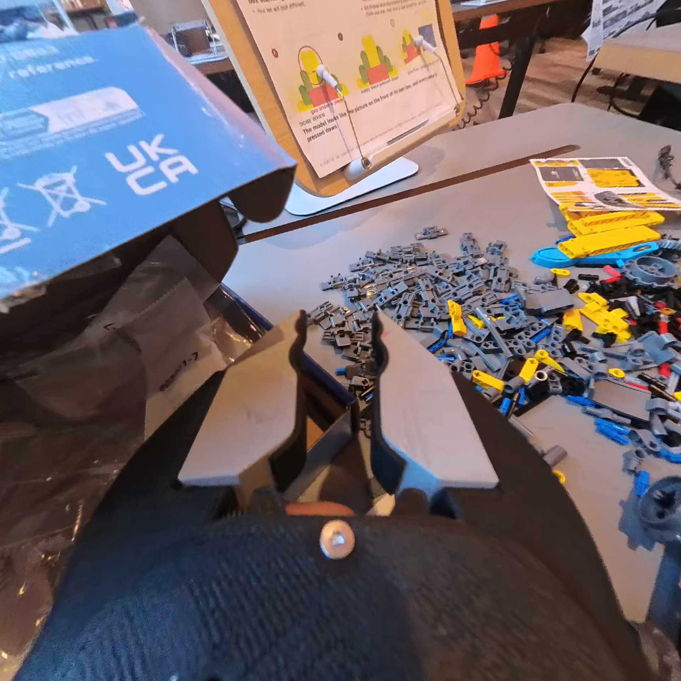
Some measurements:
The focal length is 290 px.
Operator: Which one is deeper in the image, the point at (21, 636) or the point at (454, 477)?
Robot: The point at (21, 636)
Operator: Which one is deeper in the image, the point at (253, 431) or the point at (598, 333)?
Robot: The point at (598, 333)
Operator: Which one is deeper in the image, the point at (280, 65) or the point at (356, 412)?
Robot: The point at (280, 65)
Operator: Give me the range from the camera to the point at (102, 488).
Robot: 5.3 inches
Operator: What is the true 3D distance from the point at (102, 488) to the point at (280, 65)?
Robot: 13.5 inches
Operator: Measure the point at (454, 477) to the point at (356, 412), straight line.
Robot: 4.5 inches
